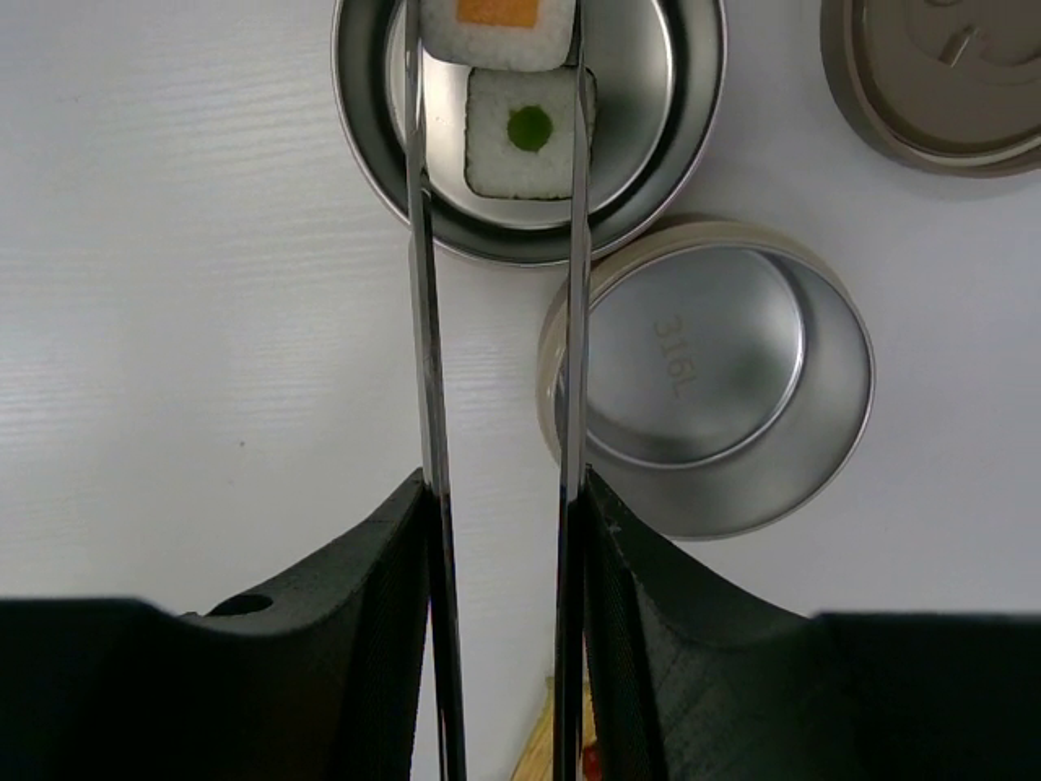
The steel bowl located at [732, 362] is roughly 10 cm across.
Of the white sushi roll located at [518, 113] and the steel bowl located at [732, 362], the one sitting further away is the steel bowl.
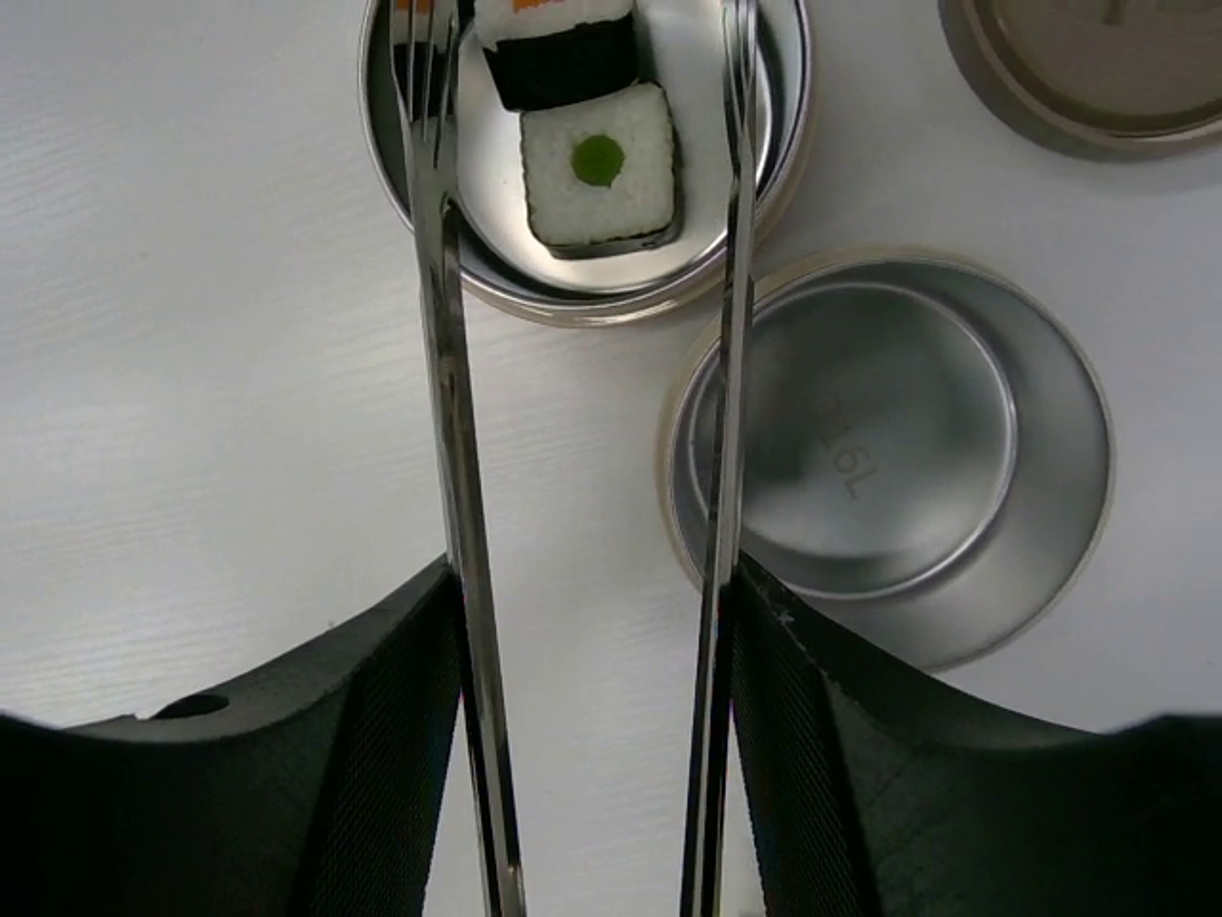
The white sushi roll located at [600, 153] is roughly 4 cm across.
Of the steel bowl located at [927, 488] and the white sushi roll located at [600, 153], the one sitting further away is the steel bowl.
